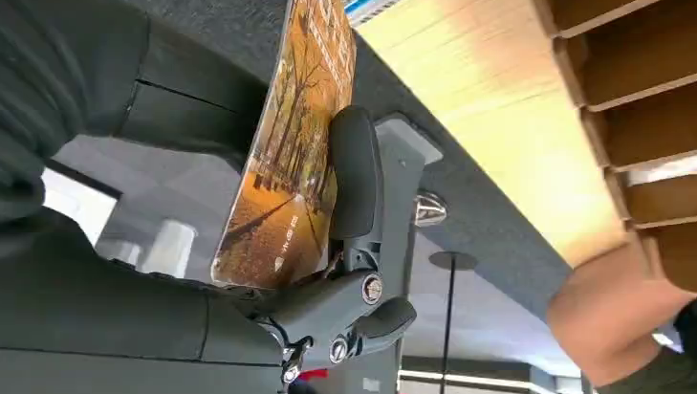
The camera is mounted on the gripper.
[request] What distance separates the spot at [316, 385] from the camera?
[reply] 119.9 centimetres
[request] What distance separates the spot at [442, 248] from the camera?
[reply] 237.1 centimetres
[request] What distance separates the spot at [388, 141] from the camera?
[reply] 148.4 centimetres
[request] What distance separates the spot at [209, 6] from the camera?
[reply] 115.5 centimetres
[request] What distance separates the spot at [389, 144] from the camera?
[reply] 148.0 centimetres
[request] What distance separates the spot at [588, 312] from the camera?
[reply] 46.8 centimetres
